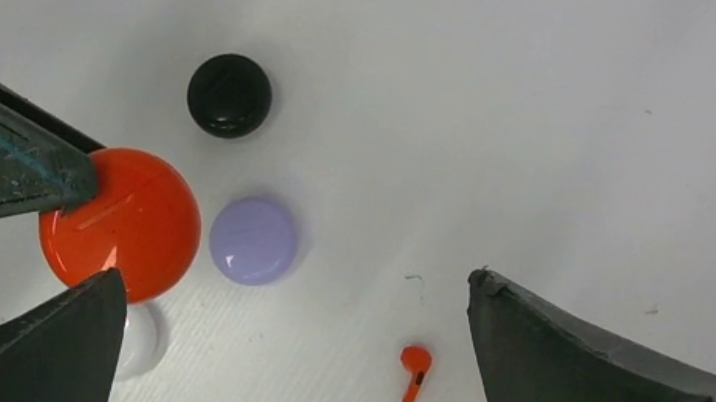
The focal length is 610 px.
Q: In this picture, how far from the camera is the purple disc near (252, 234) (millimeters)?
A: 327 mm
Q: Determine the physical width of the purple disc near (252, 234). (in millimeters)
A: 49 mm
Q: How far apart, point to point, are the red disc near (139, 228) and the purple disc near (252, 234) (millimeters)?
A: 152 mm
